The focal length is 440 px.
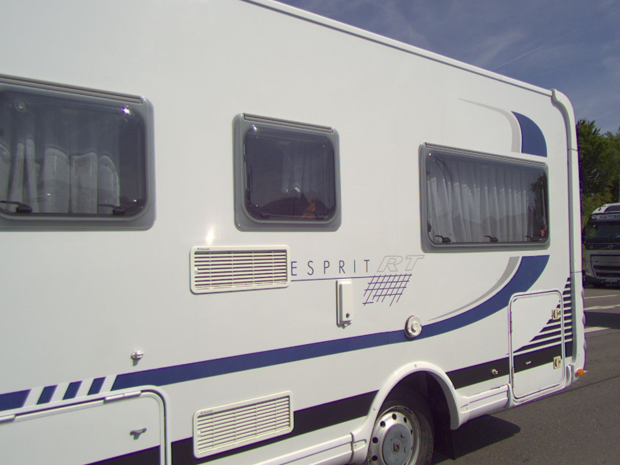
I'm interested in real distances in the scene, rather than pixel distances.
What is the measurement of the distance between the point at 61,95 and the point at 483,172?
2644 mm

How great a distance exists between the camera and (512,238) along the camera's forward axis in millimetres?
3305

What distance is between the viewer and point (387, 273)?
2.37 metres

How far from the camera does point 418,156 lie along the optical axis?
2.53 m

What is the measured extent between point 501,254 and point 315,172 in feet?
4.90

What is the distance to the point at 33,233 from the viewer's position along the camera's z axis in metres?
1.37

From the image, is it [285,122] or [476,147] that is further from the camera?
[476,147]

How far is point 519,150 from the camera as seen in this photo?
10.3ft

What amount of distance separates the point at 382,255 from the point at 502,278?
1106 millimetres

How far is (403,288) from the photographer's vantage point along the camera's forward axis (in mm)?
2440

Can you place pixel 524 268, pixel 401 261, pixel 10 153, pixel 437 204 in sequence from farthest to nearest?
pixel 524 268, pixel 437 204, pixel 401 261, pixel 10 153

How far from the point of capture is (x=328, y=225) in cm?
217

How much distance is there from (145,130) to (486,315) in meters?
2.31

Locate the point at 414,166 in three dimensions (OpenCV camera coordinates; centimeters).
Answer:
(59, -36, 252)

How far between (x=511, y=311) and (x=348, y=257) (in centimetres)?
147

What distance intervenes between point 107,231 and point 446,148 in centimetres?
197

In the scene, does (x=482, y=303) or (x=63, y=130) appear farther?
(x=482, y=303)

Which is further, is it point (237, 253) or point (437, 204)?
point (437, 204)

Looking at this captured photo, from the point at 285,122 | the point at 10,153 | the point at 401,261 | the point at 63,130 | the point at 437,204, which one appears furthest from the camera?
the point at 437,204

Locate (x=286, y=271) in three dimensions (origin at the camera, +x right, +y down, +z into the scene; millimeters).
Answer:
(-109, 174, 2021)

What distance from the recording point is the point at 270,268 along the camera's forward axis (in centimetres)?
200

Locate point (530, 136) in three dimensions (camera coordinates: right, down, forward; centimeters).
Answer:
(157, -65, 318)

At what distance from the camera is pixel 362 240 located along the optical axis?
2290 mm
